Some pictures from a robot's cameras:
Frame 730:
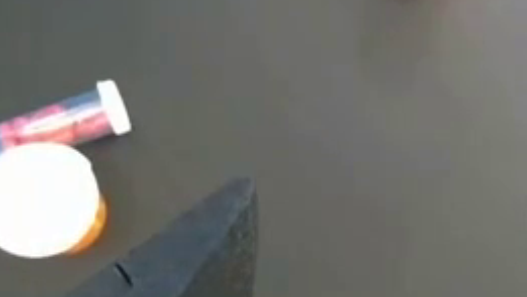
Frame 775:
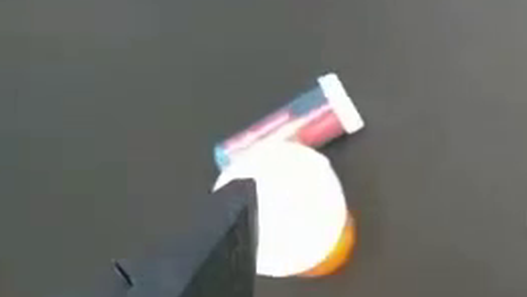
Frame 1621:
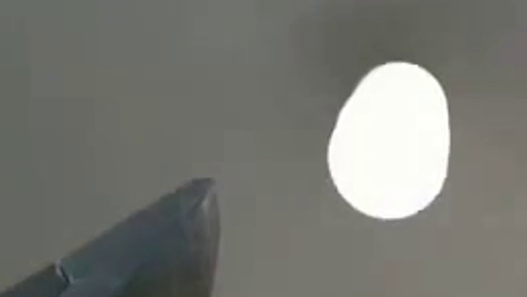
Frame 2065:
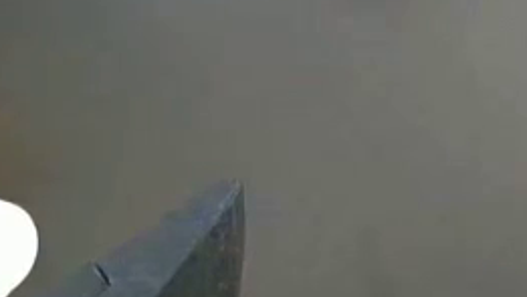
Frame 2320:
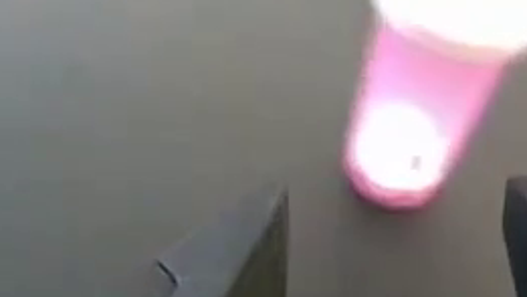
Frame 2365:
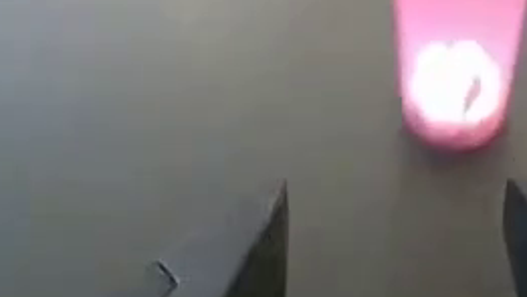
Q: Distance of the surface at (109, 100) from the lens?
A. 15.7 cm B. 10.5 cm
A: A
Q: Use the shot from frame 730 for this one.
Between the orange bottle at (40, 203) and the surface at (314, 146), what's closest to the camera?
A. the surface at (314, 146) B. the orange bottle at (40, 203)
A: B
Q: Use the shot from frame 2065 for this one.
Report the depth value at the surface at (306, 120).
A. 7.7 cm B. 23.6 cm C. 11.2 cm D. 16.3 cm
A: B
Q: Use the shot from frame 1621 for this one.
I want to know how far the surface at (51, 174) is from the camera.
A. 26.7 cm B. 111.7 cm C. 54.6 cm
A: A
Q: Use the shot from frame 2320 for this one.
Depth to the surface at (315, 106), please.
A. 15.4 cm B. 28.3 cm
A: A
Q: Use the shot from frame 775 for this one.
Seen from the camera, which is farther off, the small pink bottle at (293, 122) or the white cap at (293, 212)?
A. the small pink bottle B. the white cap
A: A
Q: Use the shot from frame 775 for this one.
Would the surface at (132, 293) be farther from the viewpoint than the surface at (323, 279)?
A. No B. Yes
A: A
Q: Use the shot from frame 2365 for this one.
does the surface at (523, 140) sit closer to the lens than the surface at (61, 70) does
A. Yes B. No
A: A
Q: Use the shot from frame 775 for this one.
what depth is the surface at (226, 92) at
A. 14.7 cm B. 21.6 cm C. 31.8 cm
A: C
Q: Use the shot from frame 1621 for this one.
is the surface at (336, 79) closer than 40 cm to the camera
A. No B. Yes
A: B
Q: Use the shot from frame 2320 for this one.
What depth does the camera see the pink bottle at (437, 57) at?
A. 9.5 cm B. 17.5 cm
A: A
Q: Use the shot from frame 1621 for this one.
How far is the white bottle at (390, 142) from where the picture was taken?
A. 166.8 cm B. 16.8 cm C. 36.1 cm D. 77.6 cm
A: B
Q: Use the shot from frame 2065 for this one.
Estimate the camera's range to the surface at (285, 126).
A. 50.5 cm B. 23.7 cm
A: B
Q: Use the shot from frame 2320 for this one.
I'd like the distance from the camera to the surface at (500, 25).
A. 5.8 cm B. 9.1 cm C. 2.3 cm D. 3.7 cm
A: B
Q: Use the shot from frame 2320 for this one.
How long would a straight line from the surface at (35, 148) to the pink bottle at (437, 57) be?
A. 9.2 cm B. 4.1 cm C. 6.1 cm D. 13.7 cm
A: A
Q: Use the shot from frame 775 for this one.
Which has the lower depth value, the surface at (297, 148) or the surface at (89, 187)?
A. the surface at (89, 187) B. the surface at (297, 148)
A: B
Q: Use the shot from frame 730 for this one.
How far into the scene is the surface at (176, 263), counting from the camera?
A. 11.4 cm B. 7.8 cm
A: B
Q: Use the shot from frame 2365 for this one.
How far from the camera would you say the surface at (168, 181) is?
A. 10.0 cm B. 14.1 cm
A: B
